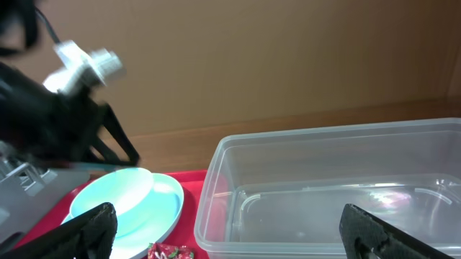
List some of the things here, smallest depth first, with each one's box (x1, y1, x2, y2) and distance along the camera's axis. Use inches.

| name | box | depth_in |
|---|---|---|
| light blue plate | [110, 173, 184, 259] | 13.5 |
| clear plastic bin | [194, 119, 461, 259] | 13.9 |
| light blue bowl | [70, 168, 155, 237] | 14.8 |
| red patterned cloth | [15, 171, 208, 259] | 16.4 |

